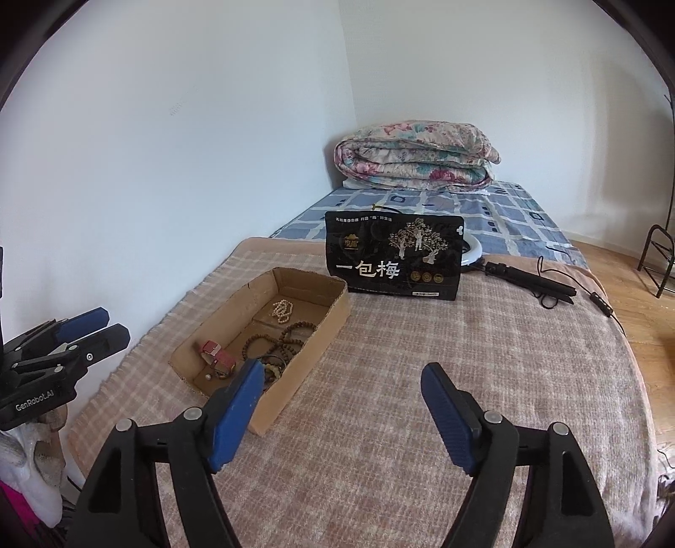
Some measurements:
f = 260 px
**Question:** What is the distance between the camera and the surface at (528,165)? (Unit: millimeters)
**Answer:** 1112 millimeters

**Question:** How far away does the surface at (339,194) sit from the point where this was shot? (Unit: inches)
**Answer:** 44.5 inches

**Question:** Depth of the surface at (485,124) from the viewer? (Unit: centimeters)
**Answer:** 108.7 centimeters

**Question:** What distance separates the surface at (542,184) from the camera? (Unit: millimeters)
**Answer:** 1133 millimeters

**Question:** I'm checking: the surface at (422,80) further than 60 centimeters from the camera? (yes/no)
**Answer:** yes

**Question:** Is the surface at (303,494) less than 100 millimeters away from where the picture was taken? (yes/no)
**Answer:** no

